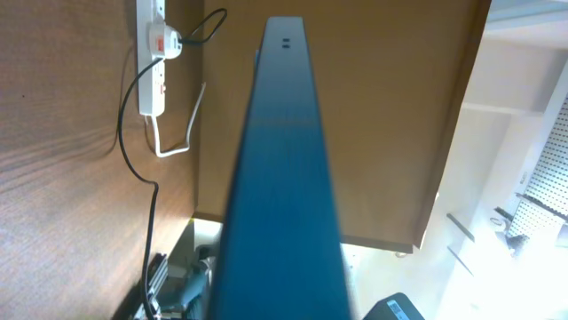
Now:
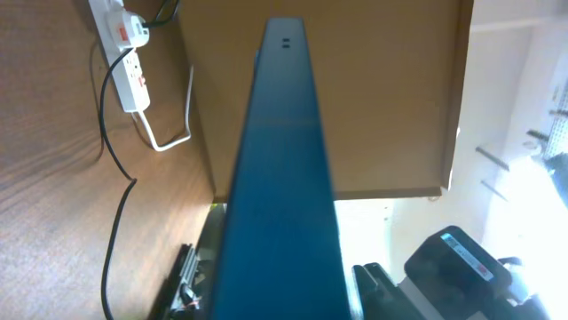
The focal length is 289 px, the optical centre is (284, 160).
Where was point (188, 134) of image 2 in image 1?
[187, 146]
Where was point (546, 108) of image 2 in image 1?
[514, 190]
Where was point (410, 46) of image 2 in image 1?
[407, 110]
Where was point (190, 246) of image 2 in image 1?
[164, 257]
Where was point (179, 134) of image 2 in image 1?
[179, 144]
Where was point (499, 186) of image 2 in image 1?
[463, 254]
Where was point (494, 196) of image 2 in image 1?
[457, 263]
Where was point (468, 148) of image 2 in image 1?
[440, 212]
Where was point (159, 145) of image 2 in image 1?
[160, 151]
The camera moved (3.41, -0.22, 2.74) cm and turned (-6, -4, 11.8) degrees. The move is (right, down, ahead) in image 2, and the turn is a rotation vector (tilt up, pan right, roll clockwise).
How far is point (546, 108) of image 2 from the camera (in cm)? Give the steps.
Same point in image 1: (514, 190)
Lens distortion: small
Without the rotation = (514, 190) rotated by (6, 4, -11.8) degrees = (548, 108)
Parallax in x = 548 − 546 = 2 px, too small to triangulate
Depth by eye ≈ 217.0 cm
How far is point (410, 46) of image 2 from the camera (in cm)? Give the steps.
Same point in image 1: (407, 110)
Lens distortion: small
Without the rotation = (407, 110) rotated by (6, 4, -11.8) degrees = (418, 48)
Parallax in x = 418 − 410 = 8 px, too small to triangulate
Depth by eye ≈ 79.1 cm
